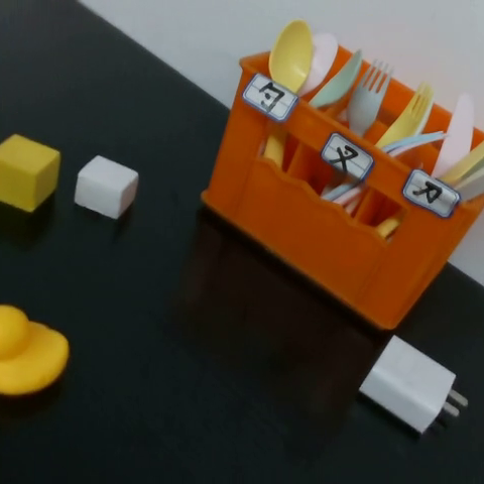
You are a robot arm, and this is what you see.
The white cube is approximately 43 mm in width.
